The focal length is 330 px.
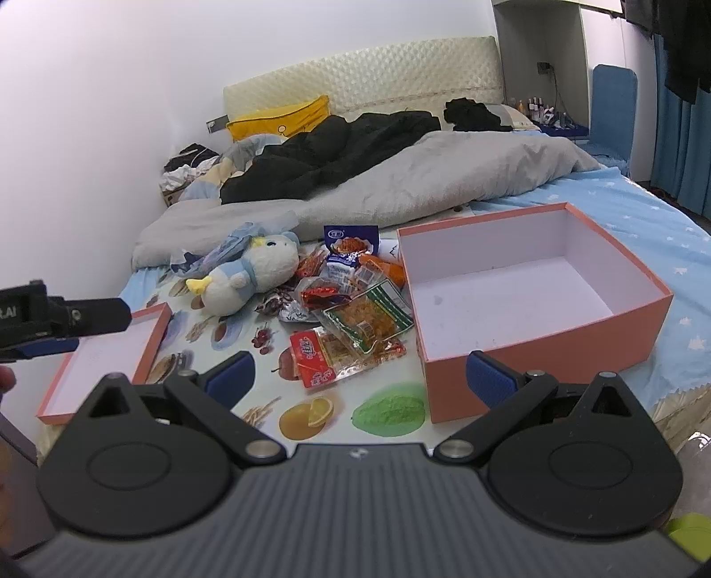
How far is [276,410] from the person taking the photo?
0.433 m

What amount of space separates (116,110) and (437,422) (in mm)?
2087

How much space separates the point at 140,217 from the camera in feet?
5.127

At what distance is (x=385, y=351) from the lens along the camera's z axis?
1.606 feet

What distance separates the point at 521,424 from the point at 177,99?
259.6cm

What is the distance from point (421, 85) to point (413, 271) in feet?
5.621

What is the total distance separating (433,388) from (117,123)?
2013 mm

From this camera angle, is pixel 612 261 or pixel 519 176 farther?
pixel 519 176

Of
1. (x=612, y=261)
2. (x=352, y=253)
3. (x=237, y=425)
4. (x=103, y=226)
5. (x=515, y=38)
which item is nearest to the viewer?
(x=237, y=425)

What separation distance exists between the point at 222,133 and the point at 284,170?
1.478 m

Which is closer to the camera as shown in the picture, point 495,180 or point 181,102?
point 495,180

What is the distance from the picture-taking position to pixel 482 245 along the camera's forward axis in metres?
0.576

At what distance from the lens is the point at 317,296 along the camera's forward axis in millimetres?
566

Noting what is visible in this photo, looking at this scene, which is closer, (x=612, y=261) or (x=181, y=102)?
(x=612, y=261)

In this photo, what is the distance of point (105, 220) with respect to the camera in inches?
49.79

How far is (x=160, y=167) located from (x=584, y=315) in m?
2.271

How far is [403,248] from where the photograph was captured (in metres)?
0.580

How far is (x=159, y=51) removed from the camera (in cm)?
160.4

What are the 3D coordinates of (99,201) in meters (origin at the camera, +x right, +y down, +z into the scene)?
(-1.294, -0.365, 1.223)

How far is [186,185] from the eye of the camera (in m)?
1.784

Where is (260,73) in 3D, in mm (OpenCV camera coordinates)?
(-663, -1337, 1812)

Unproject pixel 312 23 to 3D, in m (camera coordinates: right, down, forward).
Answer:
(-0.307, -1.616, 1.644)

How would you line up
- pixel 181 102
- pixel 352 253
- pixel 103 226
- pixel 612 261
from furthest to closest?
pixel 181 102, pixel 103 226, pixel 352 253, pixel 612 261
